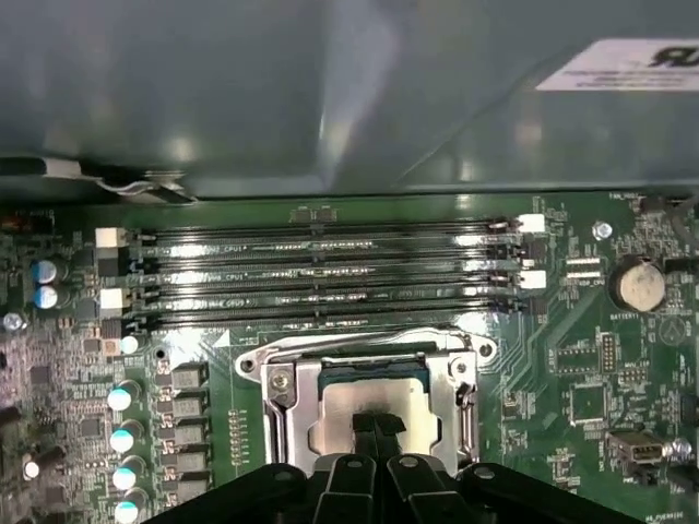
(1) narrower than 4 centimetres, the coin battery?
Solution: yes
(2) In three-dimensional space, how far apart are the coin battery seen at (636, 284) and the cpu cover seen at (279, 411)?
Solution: 15.1 centimetres
